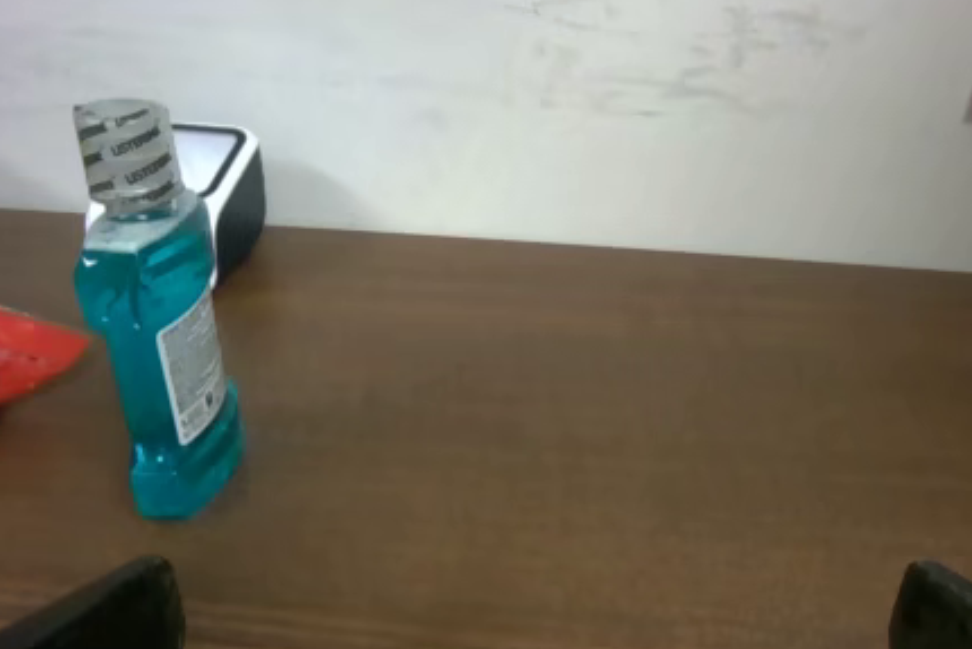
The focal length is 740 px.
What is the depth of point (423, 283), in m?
0.554
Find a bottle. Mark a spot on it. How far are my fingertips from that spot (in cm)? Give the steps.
Where the fingertips would meet: pixel (532, 596), depth ≈ 9.5 cm
Bottle: pixel (145, 261), depth ≈ 27.1 cm
Forward = object depth - fingertip depth = 27.1 - 9.5 = 17.6 cm
Right of the fingertips ≈ -14.4 cm
Down from the fingertips ≈ -5.9 cm
Distance = sqrt(forward^2 + right^2 + down^2) = sqrt(17.6^2 + (-14.4)^2 + (-5.9)^2) = 23.5 cm
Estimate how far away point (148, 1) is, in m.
0.549
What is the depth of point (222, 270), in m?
0.521
